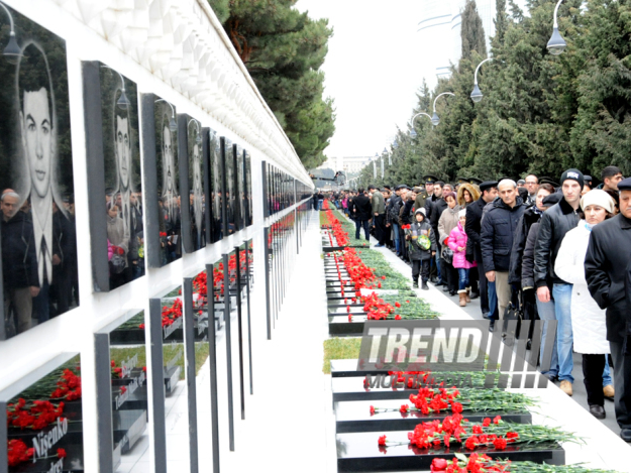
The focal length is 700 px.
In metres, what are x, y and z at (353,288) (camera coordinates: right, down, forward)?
(0.67, 0.91, 12.16)

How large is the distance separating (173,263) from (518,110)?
2593 centimetres

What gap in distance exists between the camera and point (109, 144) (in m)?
2.26

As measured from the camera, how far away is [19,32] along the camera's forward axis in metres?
1.56

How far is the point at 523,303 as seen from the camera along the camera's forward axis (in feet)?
28.4

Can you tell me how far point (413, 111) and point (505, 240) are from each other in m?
48.7

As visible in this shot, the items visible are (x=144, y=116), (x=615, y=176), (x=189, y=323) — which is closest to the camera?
(x=144, y=116)

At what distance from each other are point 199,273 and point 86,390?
1.98 meters

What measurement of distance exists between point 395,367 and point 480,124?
27477 mm

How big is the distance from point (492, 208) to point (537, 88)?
19.0 metres

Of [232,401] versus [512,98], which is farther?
[512,98]

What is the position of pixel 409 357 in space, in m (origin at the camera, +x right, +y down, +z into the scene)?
(0.98, 1.27, 7.33)

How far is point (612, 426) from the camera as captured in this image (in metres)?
5.89

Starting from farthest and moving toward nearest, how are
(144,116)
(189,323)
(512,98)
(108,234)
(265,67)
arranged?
(512,98), (265,67), (189,323), (144,116), (108,234)

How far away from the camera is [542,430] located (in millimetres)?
4863

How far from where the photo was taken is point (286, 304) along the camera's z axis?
12.7 meters

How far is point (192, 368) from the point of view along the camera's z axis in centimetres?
367

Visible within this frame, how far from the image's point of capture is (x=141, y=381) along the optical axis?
2.64 m

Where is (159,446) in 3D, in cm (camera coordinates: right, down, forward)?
(-63, 85, 283)

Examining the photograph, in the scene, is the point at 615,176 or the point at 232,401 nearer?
the point at 232,401

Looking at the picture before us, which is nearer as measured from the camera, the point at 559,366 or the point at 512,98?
the point at 559,366

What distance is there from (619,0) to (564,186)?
13.2m

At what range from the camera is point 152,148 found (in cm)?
285
